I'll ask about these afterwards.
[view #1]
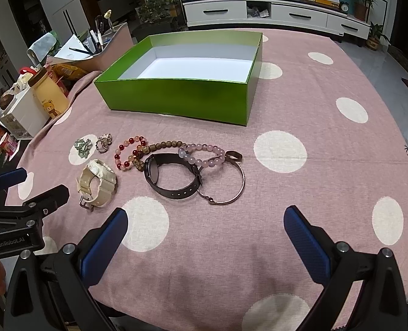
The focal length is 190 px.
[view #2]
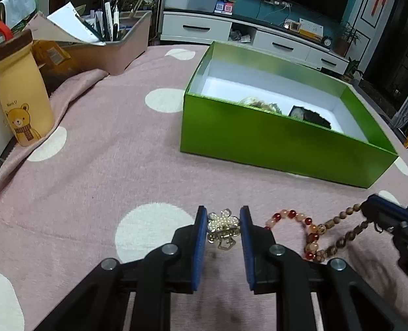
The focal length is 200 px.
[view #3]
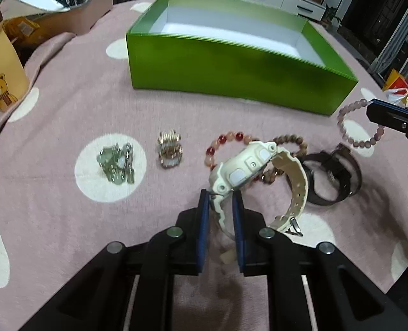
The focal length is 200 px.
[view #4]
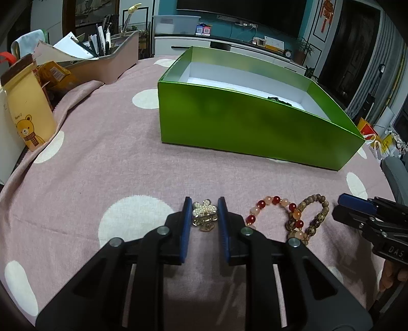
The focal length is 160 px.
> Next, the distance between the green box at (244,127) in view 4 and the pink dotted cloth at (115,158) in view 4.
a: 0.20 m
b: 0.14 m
b
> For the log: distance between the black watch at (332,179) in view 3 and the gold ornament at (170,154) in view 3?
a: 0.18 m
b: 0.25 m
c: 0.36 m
a
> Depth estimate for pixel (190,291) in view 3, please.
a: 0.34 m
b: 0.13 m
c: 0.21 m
b
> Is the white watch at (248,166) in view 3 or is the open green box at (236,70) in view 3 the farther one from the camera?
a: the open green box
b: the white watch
a
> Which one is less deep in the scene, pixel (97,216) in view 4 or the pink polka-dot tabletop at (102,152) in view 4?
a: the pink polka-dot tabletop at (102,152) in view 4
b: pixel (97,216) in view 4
b
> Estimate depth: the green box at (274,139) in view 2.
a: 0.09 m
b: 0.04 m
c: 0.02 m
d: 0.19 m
d
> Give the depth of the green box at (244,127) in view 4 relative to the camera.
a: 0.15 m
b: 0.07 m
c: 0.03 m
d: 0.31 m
a
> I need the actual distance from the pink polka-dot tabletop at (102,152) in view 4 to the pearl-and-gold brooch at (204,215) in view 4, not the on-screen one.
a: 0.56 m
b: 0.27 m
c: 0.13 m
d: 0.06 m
c
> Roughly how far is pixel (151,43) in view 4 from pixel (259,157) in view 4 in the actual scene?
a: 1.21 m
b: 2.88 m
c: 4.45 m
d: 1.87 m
d
